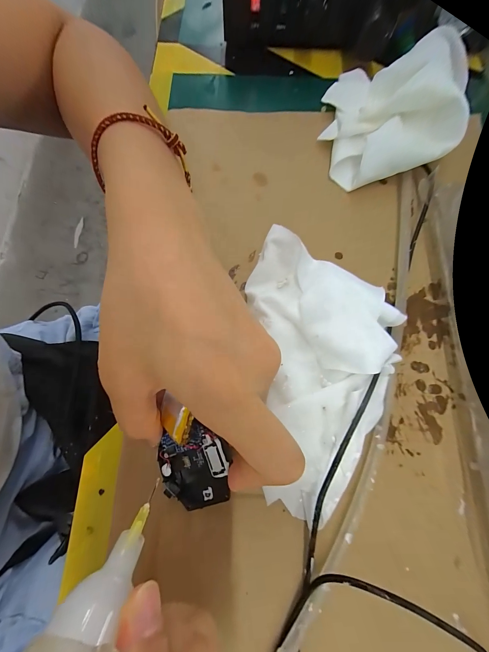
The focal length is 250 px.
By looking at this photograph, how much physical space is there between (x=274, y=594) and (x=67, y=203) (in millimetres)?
1463

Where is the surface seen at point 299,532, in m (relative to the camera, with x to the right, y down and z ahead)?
(0.030, 0.112, 0.134)

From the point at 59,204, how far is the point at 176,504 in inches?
56.32

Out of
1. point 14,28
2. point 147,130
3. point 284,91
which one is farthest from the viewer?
point 284,91

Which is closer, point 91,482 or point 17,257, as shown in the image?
point 91,482

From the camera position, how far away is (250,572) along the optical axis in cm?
13.1

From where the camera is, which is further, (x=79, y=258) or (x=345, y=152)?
(x=79, y=258)

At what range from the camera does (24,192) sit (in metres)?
1.072

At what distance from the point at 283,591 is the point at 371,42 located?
1.250 ft

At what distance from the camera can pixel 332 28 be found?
22.0 centimetres

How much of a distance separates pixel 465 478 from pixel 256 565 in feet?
0.419

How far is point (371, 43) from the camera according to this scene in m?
0.198

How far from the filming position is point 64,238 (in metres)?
1.070

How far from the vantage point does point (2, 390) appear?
24.4 cm

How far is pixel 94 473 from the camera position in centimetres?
14.3

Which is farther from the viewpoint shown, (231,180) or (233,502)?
(231,180)

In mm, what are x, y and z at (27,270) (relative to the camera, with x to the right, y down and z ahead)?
(-879, -226, 993)

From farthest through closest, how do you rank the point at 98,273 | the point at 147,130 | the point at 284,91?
the point at 98,273 > the point at 284,91 > the point at 147,130

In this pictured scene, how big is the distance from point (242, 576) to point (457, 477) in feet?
0.432

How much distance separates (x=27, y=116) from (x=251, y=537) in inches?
12.20

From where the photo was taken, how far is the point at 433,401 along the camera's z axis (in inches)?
5.91

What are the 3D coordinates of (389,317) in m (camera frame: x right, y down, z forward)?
(0.083, -0.005, 0.141)

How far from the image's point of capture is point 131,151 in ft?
0.463
